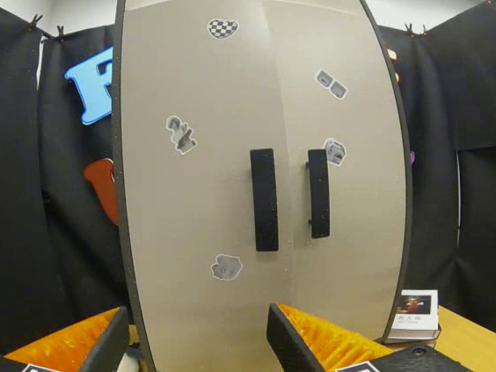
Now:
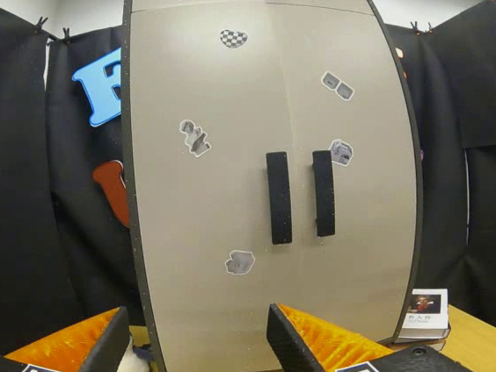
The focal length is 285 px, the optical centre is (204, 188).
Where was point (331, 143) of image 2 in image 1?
[325, 142]
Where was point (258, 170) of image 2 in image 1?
[242, 167]
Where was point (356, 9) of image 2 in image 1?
[349, 10]
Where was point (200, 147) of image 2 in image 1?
[186, 144]
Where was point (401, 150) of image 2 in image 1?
[391, 151]
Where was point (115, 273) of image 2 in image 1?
[105, 272]
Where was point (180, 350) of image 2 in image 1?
[170, 349]
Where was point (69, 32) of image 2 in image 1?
[63, 30]
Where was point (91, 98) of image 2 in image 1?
[84, 96]
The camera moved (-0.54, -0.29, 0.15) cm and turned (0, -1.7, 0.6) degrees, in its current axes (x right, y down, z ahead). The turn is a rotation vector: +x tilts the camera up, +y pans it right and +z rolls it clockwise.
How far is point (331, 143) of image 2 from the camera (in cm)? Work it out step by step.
Match in image 1: (325, 142)
Lens distortion: too large to triangulate
Depth by eye ≈ 39.5 cm
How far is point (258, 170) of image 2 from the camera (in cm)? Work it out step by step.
Match in image 1: (242, 167)
Lens distortion: small
With the camera's turn undone = (242, 167) rotated by (0, 1.7, -0.6) degrees = (250, 166)
Shift in x = 250 - 258 = -8 px, too small to triangulate
Depth by eye ≈ 40.1 cm
